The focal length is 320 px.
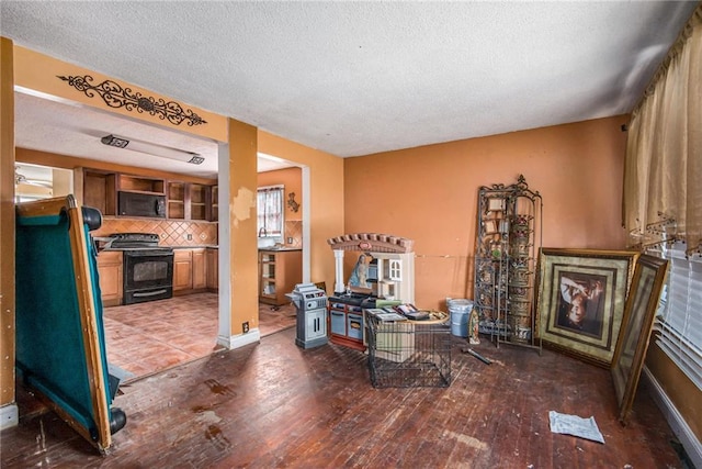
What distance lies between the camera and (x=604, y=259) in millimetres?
3119

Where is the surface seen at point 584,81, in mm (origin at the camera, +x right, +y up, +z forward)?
(1864, 1219, 2557)

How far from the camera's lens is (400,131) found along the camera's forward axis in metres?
3.86

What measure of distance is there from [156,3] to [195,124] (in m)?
1.49

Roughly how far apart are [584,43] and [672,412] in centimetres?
246

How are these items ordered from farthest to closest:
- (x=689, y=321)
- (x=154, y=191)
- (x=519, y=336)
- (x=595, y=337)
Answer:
(x=154, y=191) > (x=519, y=336) > (x=595, y=337) > (x=689, y=321)

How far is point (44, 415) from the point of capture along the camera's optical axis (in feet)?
7.34

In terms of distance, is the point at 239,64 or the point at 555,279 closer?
the point at 239,64

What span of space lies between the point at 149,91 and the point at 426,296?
3900 millimetres

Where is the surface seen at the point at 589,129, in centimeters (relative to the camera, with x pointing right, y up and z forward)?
(257, 113, 344)

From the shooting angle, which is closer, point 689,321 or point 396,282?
point 689,321

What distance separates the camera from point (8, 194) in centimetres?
207

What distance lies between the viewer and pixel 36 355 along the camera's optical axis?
2262 millimetres

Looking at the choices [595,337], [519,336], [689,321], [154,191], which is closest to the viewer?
[689,321]

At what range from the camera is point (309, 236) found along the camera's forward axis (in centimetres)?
466

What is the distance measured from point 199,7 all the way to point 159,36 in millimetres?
465

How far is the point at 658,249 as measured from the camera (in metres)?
2.63

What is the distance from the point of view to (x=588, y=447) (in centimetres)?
190

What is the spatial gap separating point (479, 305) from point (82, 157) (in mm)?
6555

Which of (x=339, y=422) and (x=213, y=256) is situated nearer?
(x=339, y=422)

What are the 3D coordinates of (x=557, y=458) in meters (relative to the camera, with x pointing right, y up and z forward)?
(1.17, -1.26, 1.80)

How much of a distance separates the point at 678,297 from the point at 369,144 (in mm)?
3471

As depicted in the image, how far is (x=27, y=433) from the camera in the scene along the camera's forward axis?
6.66 ft
